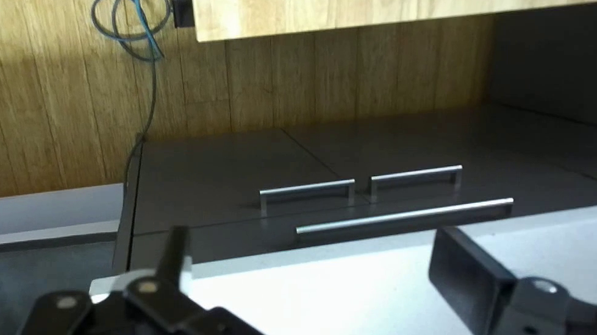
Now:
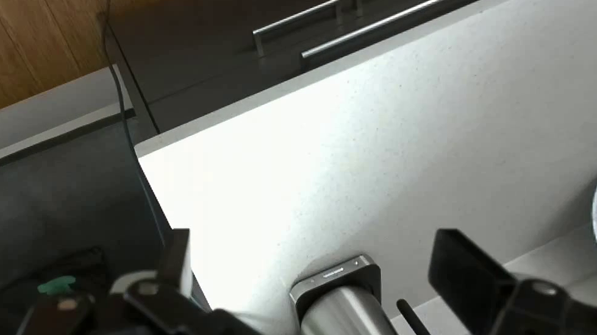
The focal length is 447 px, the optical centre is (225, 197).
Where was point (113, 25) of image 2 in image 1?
[146, 147]
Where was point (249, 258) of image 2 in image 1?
out of view
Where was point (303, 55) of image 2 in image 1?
[297, 230]
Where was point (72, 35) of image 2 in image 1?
[109, 146]
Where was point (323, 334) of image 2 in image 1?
out of view
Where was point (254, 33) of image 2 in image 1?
[261, 193]
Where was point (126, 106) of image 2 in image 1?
[120, 228]
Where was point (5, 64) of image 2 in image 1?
[38, 156]
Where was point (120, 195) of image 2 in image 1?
hidden
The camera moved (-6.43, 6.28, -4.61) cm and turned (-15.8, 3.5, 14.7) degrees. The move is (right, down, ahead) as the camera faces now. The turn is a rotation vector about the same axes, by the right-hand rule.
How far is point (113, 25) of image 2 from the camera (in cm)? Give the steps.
Same point in image 1: (146, 147)
Lens distortion: small
Corrected for the turn = (146, 147) rotated by (15.8, -3.5, -14.7) degrees = (84, 43)
Disparity in x = 84 − 113 = -29 px
Pixels from centre = 84 − 225 = -141 px
Depth = (focal length × move right − pixels from centre × move ahead) / disparity = (447 × (-6.43) − (-141) × (-4.61)) / (-29) = (-2874.21 − 650.01) / (-29) = -3524.22 / (-29) = 121.5 cm
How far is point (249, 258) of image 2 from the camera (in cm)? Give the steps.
Same point in image 1: out of view, so can't triangulate
Depth ≈ 75.1 cm
